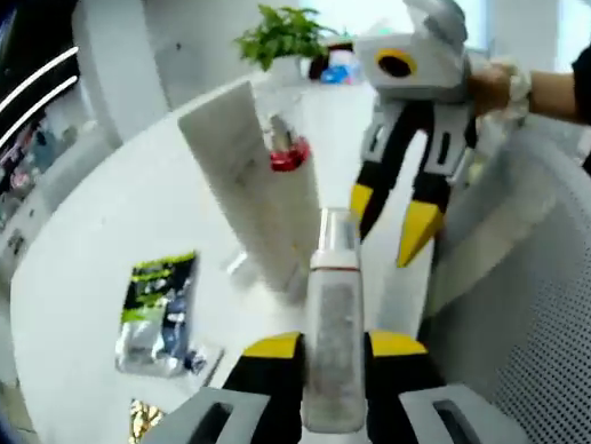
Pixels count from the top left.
camera proximity the surface at x=308, y=104 vs the surface at x=263, y=293 = surface at x=263, y=293
the surface at x=324, y=391 depth (centimeters) = 9
the surface at x=184, y=304 camera depth (centimeters) = 24
the surface at x=314, y=279 camera depth (centimeters) = 12
the surface at x=178, y=84 depth from viewpoint (centimeters) = 256
sensor-to-surface at x=242, y=32 distance (centimeters) = 192
